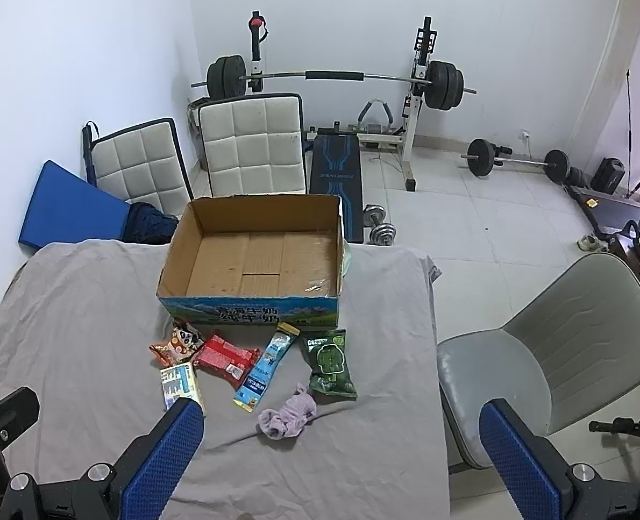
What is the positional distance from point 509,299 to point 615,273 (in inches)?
37.73

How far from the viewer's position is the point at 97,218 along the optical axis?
40.29 inches

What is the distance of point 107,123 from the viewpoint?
3.769 ft

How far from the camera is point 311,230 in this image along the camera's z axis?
2.524 feet

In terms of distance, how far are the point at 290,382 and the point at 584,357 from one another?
2.584 ft

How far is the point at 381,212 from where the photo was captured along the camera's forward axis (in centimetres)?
179.6

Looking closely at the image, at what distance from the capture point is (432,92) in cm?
174.4

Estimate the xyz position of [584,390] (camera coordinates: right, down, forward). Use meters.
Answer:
(0.727, 0.333, 0.640)

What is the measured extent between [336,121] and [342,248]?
6.267ft

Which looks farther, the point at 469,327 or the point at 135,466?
the point at 469,327

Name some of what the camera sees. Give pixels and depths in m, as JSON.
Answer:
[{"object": "crumpled lilac cloth", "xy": [289, 414], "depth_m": 0.504}, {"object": "red packet", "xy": [227, 358], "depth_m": 0.568}, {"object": "green pack", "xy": [330, 364], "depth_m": 0.553}, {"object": "yellow-blue carton", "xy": [178, 382], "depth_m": 0.537}, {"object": "empty open cardboard box", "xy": [258, 257], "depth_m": 0.729}, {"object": "long blue sachet", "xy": [264, 368], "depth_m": 0.560}]

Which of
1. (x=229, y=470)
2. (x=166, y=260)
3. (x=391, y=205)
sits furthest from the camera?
(x=391, y=205)

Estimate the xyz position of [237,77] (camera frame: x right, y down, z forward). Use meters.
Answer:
(-0.498, -1.098, 1.716)

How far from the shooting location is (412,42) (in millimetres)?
1769

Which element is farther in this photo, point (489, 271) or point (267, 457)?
point (489, 271)

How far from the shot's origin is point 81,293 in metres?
0.68

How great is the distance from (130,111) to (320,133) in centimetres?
128.7

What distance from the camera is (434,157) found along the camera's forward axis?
7.747 feet
